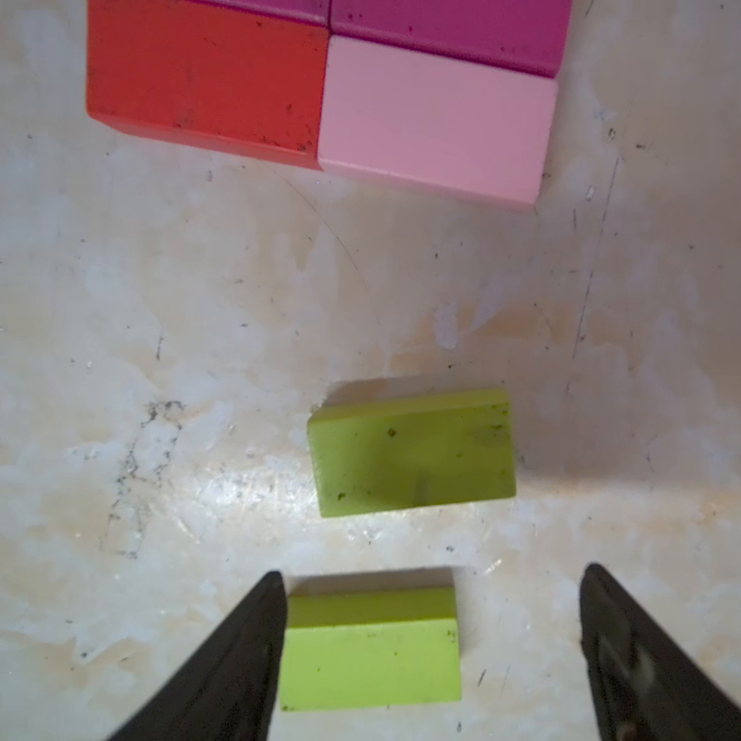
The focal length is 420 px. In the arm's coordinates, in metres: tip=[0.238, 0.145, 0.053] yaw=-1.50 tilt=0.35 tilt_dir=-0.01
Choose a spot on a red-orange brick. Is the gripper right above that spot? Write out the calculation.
Red-orange brick: at (202, 75)
Going straight down, the gripper lands at: (424, 507)
Offset right in the image ≈ -0.058 m
Offset up in the image ≈ 0.118 m
Image right, in the arm's axes = (cos(yaw), sin(yaw)) = (cos(-1.50), sin(-1.50)) = (0.071, -0.997)
Image up, in the arm's axes = (-sin(yaw), cos(yaw)) = (0.997, 0.071)
Move = offset right · image right + offset up · image up = -0.058 · (0.071, -0.997) + 0.118 · (0.997, 0.071) = (0.114, 0.066) m
Target = tip + move = (0.238, 0.145) + (0.114, 0.066) = (0.352, 0.211) m
Distance to move = √(0.114² + 0.066²) = 0.132 m
Lined up (within 0.02 m)? 0.132 ≥ 0.02, so no
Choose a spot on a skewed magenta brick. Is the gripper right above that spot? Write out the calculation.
Skewed magenta brick: at (511, 34)
Going straight down, the gripper lands at: (424, 507)
Offset right in the image ≈ 0.022 m
Offset up in the image ≈ 0.128 m
Image right, in the arm's axes = (cos(yaw), sin(yaw)) = (cos(-1.50), sin(-1.50)) = (0.071, -0.997)
Image up, in the arm's axes = (-sin(yaw), cos(yaw)) = (0.997, 0.071)
Move = offset right · image right + offset up · image up = 0.022 · (0.071, -0.997) + 0.128 · (0.997, 0.071) = (0.129, -0.013) m
Target = tip + move = (0.238, 0.145) + (0.129, -0.013) = (0.367, 0.132) m
Distance to move = √(0.129² + (-0.013)²) = 0.130 m
Lined up (within 0.02 m)? 0.130 ≥ 0.02, so no
